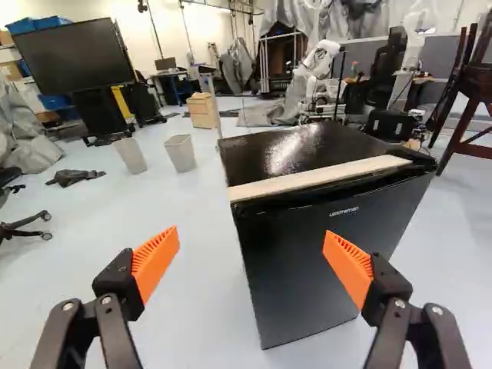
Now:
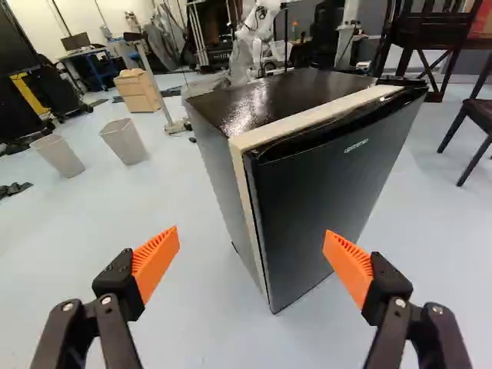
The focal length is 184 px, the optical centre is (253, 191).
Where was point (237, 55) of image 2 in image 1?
[292, 88]
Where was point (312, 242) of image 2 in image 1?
[302, 289]
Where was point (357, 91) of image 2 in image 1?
[361, 159]
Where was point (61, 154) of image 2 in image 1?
[132, 155]
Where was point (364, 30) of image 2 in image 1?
[431, 73]
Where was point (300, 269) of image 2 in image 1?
[290, 312]
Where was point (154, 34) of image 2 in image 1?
[227, 63]
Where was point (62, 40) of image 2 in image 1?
[155, 61]
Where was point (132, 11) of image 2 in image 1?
[214, 42]
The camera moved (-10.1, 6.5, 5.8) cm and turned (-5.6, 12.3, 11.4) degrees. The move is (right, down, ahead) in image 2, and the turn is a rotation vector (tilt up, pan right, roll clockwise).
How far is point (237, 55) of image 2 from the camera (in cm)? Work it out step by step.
Match in image 1: (292, 88)
Lens distortion: small
With the camera's turn undone = (292, 88) rotated by (5.6, -12.3, -11.4) degrees = (229, 62)
Disparity in x = 229 − 237 = -8 px, too small to triangulate
Depth by eye ≈ 277.3 cm
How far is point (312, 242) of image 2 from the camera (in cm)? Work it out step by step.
Match in image 1: (302, 289)
Lens distortion: small
With the camera's turn undone = (302, 289) rotated by (5.6, -12.3, -11.4) degrees = (275, 257)
Disparity in x = 275 − 312 = -37 px
Pixels from centre = 275 − 253 = 22 px
Depth = (focal length × move right − pixels from centre × move ahead) / disparity = (184 × (-10.1) − 22 × 5.8) / (-37) = (-1858.4 − 127.6) / (-37) = -1986 / (-37) = 53.7 cm
